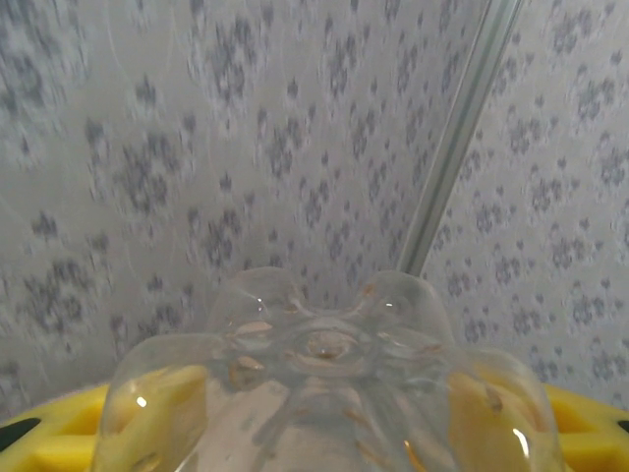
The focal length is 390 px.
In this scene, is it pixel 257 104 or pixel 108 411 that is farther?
pixel 257 104

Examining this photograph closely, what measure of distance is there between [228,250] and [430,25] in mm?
311

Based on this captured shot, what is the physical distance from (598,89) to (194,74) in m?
0.48

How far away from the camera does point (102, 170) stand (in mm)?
205

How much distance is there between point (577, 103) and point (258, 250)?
1.444 feet

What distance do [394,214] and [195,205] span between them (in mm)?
352

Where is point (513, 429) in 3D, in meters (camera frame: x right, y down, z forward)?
(0.031, 0.031, 0.061)

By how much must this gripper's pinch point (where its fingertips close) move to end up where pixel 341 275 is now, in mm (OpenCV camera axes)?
(28, 16, 415)

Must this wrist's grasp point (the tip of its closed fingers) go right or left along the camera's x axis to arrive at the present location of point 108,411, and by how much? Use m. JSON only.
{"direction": "left", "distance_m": 0.040}

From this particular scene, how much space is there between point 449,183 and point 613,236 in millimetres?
222

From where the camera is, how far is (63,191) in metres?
0.19

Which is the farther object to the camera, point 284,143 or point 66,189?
point 284,143

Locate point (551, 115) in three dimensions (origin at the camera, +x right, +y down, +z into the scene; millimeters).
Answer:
(305, -159, 500)

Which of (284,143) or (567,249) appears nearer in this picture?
(284,143)

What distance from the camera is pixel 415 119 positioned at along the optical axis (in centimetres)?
47.1

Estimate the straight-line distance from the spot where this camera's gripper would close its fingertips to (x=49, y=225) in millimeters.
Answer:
179

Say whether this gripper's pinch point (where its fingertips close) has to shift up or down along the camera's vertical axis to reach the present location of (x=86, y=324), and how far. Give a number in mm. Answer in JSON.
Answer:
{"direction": "down", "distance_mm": 20}

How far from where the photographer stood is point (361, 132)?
0.39 meters

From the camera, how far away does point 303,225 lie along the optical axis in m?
0.38

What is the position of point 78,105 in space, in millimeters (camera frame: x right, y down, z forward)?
(-115, -63, 182)

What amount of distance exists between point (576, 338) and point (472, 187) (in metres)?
0.27

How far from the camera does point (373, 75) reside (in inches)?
14.18

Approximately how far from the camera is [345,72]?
326 mm

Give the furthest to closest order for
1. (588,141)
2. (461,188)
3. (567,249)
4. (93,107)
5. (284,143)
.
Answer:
(461,188)
(567,249)
(588,141)
(284,143)
(93,107)

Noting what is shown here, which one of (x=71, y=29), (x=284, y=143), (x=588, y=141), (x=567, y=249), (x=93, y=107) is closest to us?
(x=71, y=29)

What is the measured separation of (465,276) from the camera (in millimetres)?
643

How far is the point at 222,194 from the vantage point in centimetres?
28.1
